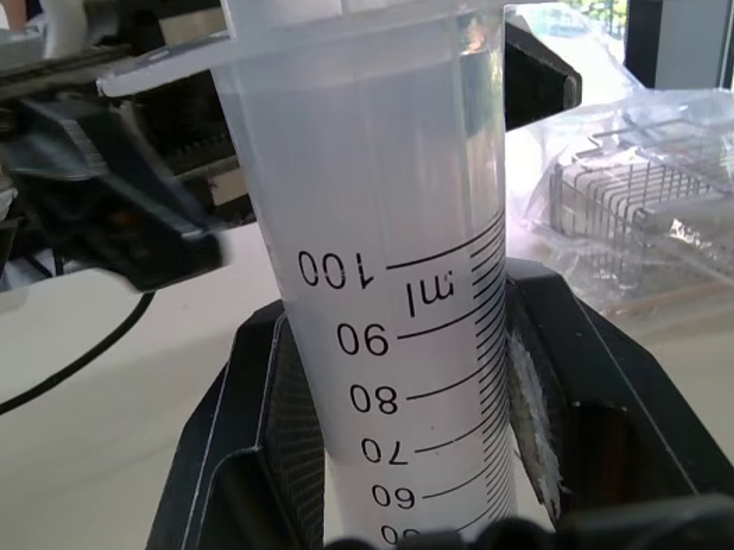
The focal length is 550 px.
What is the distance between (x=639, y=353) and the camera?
66 millimetres

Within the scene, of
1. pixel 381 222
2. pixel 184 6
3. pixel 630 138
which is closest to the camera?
pixel 381 222

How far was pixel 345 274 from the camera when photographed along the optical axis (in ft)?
0.219

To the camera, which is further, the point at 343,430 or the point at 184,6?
the point at 184,6

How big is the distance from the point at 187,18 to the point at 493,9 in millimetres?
79

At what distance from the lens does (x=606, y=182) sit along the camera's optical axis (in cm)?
39.9

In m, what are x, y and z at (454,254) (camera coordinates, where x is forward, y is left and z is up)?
(0.068, -0.011, 0.002)

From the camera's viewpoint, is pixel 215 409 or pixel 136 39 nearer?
pixel 215 409

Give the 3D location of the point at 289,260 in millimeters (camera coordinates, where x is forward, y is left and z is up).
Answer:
(70, 10, 2)

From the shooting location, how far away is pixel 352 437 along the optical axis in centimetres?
8.0

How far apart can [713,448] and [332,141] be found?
5.7 centimetres

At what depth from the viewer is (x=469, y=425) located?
0.080 metres

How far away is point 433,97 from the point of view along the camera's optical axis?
6.1 centimetres

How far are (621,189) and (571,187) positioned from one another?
0.053 m

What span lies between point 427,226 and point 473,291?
0.012 metres

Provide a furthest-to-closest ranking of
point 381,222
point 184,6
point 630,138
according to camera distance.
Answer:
point 630,138 > point 184,6 > point 381,222

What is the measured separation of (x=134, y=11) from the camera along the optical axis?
0.117m

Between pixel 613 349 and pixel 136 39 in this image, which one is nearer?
pixel 613 349

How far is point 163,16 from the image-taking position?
0.116 metres

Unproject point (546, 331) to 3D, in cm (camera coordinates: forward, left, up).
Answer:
(6.9, -2.2, -0.7)

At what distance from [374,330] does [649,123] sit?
1.412 ft

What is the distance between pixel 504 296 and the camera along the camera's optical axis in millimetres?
80
